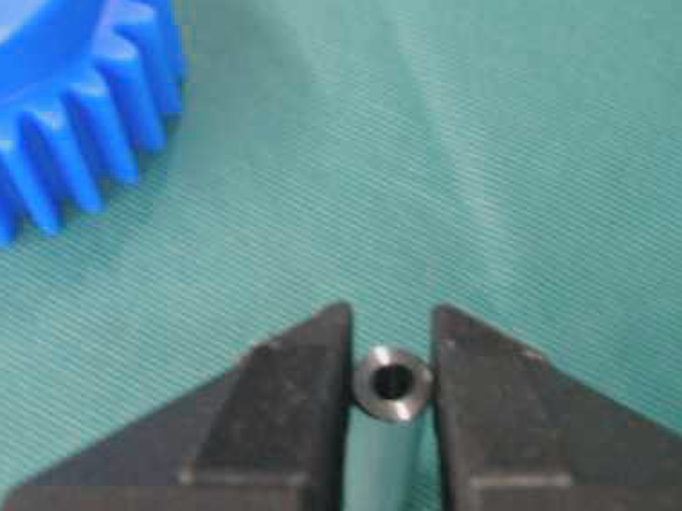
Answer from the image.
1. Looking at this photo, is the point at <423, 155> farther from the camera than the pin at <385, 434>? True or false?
True.
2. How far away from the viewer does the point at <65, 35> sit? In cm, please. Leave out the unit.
21.4
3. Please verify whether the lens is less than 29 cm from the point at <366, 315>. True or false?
True.
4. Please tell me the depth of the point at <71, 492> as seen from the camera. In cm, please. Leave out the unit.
9.2
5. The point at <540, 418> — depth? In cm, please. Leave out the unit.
10.9
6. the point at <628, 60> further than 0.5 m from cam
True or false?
False.
